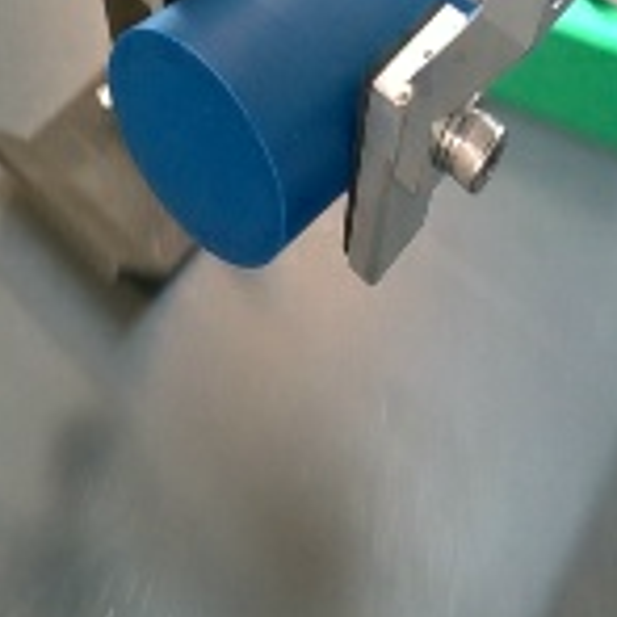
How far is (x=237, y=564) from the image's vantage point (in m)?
0.275

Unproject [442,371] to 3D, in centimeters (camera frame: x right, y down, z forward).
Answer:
(6.3, 2.2, 31.8)

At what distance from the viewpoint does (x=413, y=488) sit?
292 millimetres

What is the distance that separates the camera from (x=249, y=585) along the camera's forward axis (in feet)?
0.891

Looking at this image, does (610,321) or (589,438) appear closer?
(589,438)

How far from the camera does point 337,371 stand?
317 millimetres

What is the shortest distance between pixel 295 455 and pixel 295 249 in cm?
8.9

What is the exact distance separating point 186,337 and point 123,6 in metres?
0.154

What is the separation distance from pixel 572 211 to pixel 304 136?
0.288 metres

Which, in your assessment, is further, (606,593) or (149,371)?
(149,371)

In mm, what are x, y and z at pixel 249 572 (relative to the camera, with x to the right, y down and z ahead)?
(-25, 82, 274)

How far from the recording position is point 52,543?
276mm

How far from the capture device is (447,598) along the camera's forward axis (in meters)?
0.272

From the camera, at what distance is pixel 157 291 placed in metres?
0.334

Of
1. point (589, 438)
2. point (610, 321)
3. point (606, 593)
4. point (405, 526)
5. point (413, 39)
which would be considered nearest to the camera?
point (413, 39)

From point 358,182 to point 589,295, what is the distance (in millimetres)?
253

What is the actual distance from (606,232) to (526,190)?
0.043 meters

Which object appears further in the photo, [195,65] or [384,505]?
[384,505]

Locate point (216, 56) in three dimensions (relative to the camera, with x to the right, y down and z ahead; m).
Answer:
(-0.016, -0.032, 0.108)

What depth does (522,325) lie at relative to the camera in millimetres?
330

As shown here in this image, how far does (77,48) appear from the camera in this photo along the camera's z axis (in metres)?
0.418

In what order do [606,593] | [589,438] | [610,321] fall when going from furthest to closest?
1. [610,321]
2. [589,438]
3. [606,593]

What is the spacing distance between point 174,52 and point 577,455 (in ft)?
0.816
